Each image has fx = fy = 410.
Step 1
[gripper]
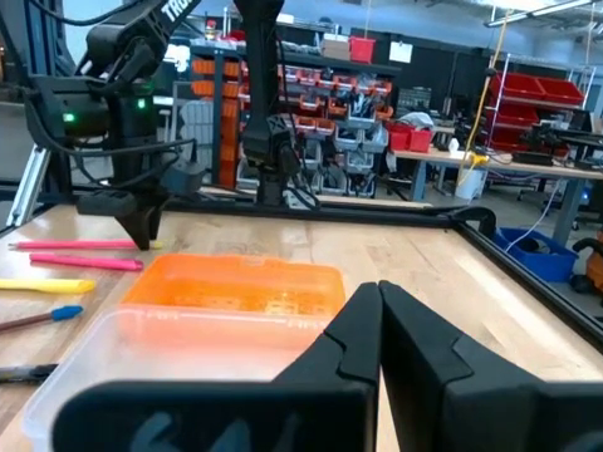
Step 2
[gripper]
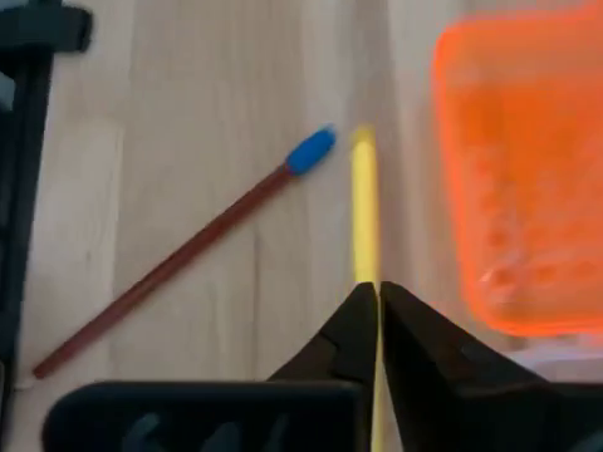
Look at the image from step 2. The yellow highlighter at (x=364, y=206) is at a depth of 7.0 inches.
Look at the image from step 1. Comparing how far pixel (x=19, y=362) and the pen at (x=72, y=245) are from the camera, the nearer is pixel (x=19, y=362).
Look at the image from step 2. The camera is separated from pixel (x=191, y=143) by 7.8 inches.
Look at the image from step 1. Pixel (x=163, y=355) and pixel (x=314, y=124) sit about 80.4 inches from each other.
